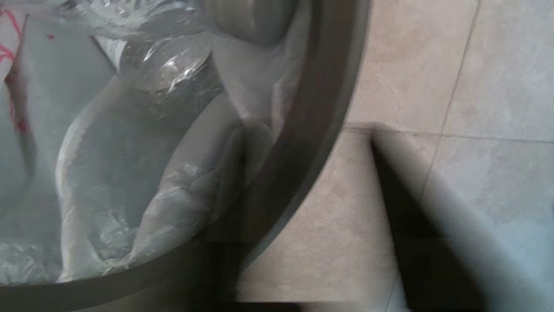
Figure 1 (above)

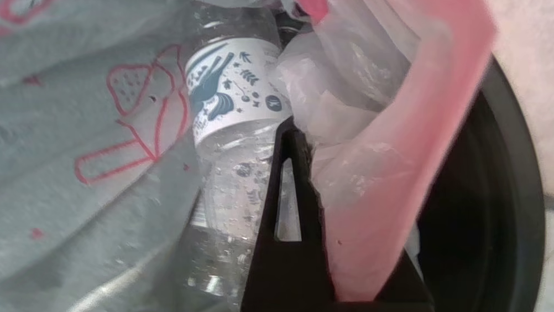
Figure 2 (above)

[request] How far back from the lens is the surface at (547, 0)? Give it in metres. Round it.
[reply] 0.31m.
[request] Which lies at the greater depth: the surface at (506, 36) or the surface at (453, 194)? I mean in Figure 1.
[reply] The surface at (453, 194).
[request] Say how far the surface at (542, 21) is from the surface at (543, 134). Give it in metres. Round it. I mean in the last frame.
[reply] 0.11m.
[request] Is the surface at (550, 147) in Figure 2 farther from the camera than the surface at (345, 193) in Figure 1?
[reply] No.
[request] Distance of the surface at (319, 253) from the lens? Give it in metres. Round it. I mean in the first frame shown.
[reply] 0.52m.
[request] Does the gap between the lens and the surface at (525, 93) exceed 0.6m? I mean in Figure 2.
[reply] No.
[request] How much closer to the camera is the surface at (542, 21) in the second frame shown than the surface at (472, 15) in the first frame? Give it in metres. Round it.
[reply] 0.07m.
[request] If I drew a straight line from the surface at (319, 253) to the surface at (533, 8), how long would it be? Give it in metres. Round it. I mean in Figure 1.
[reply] 0.40m.
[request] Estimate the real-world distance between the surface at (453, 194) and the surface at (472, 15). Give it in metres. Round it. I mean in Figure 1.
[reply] 0.24m.
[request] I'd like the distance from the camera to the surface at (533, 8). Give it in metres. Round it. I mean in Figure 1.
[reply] 0.39m.
